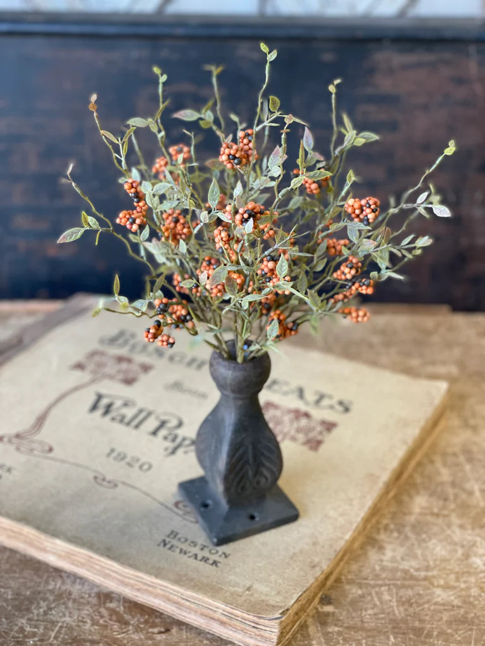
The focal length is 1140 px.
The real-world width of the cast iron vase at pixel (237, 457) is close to 7cm.
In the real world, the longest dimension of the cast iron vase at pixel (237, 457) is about 16cm.
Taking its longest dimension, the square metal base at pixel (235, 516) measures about 9cm.
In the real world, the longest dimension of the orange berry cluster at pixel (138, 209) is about 4cm.
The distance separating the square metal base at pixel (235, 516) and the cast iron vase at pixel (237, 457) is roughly 6cm.
